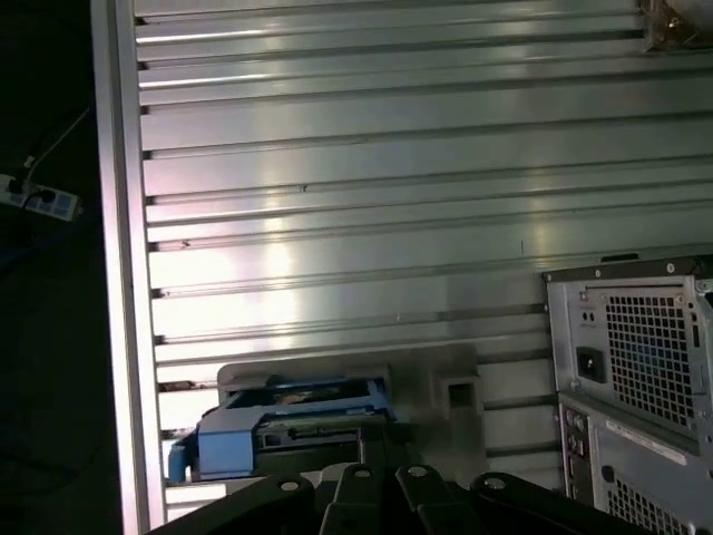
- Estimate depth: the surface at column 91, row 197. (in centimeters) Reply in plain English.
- In this image, the depth of the surface at column 91, row 197 is roughly 119.3 cm.
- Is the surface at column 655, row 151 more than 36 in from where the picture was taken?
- no
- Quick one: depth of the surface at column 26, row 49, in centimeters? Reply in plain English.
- The surface at column 26, row 49 sits 121.3 cm from the camera.
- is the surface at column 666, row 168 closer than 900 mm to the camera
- yes
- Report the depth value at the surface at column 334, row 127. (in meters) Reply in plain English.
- The surface at column 334, row 127 sits 0.383 m from the camera.
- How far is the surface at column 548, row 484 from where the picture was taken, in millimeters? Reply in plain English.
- The camera sees the surface at column 548, row 484 at a depth of 374 mm.
